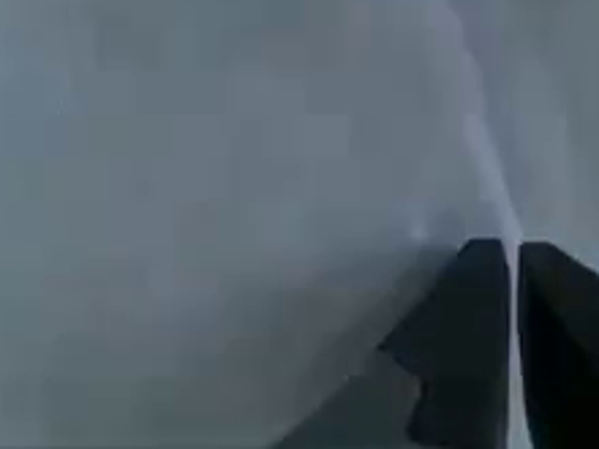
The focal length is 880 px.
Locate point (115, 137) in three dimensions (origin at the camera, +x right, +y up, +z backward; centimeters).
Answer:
(-2.5, 1.2, -12.7)

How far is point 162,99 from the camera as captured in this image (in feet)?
0.419

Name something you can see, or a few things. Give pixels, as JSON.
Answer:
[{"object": "napkin", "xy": [464, 191]}]

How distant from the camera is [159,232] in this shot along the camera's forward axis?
0.420 feet

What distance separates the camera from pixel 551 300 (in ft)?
0.281

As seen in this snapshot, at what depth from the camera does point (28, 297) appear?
127mm

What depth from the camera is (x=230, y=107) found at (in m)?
0.129

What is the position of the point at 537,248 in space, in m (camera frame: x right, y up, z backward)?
(0.027, -0.003, -0.099)

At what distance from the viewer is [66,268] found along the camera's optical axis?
0.416ft

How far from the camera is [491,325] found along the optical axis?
0.264 feet

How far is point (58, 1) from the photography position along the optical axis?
0.125m
